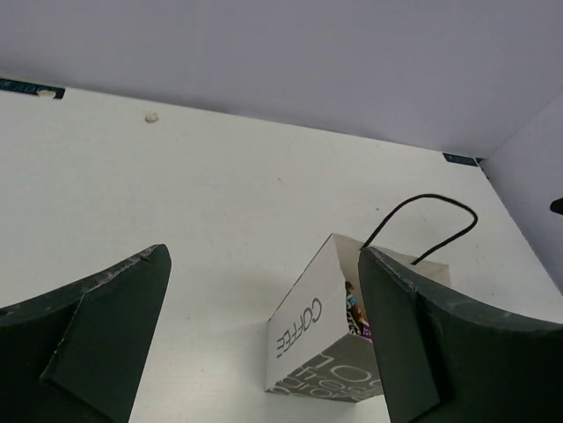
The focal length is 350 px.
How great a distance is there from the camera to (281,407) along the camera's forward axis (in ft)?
1.40

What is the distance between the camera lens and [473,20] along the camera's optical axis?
2.065 ft

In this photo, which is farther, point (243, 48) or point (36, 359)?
point (243, 48)

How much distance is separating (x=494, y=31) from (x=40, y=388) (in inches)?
33.06

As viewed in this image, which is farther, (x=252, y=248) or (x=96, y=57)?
(x=96, y=57)

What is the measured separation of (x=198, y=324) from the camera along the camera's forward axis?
454 millimetres

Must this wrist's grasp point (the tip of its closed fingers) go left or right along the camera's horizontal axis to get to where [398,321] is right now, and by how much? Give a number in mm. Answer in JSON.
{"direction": "right", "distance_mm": 42}

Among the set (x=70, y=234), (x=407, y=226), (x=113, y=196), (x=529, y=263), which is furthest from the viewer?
(x=529, y=263)

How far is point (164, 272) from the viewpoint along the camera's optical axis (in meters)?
0.15

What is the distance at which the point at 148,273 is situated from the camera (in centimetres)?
12.7

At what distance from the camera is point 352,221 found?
65.1cm

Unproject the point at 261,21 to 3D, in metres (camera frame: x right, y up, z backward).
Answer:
(-0.022, 0.330, -0.587)

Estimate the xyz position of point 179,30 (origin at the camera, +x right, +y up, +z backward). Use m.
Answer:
(-0.161, 0.312, -0.581)

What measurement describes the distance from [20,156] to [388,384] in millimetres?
601

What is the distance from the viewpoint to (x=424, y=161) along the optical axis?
851 millimetres

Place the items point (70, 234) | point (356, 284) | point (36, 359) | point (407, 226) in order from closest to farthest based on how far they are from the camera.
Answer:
point (36, 359), point (356, 284), point (70, 234), point (407, 226)

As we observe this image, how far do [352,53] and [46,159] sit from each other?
0.56 m

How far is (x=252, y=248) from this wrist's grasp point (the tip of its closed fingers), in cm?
40.4

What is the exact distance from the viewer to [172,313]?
453 millimetres

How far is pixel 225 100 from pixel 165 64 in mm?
133

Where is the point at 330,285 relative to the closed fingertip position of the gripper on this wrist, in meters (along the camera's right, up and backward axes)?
(0.055, -0.047, -0.163)

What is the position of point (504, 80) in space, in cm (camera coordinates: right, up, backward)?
(50.5, 29.4, -75.0)

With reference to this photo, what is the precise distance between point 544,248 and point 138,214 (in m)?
0.89

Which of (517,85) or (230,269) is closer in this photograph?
(230,269)

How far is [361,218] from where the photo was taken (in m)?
0.66

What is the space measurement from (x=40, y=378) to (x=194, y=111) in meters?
0.68

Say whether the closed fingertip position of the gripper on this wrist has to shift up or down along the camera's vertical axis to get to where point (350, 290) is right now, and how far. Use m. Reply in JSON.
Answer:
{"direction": "down", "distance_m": 0.059}
